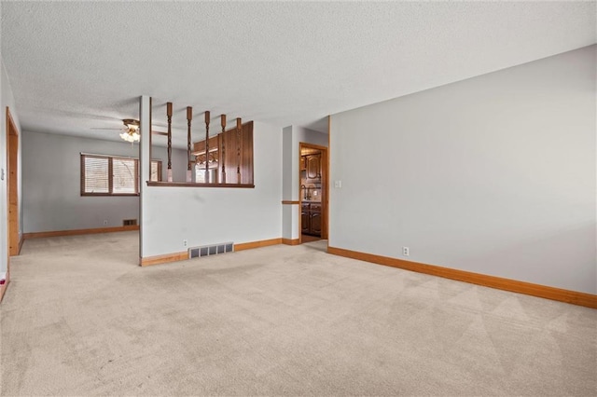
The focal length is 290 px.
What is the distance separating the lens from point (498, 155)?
10.8 feet

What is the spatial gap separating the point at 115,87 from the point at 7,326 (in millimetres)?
2980

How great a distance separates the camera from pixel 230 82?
3688 millimetres

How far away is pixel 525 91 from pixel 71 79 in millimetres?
5373

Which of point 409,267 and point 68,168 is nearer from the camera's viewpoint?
point 409,267

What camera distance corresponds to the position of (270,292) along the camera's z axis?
310cm

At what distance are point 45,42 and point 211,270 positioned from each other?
303 centimetres

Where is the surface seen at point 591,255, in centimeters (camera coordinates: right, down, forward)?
(283, 55, 275)

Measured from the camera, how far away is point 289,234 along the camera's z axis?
19.7 ft

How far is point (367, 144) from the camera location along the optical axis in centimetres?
459

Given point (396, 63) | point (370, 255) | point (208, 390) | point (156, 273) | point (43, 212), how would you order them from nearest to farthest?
point (208, 390) < point (396, 63) < point (156, 273) < point (370, 255) < point (43, 212)

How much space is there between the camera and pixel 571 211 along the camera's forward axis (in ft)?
9.33

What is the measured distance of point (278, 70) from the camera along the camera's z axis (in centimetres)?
330

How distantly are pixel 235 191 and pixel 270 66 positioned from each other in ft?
9.07

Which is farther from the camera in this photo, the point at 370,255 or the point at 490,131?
the point at 370,255

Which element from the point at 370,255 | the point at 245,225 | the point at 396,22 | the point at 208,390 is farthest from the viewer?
the point at 245,225

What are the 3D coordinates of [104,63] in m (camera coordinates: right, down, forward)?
(-2.14, -1.49, 3.14)

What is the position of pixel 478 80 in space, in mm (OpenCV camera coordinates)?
(2149, -1412, 3412)

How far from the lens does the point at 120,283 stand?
133 inches

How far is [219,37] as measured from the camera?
261 centimetres

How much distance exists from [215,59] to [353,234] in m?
3.28

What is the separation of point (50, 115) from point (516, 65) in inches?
286

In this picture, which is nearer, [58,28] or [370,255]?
[58,28]
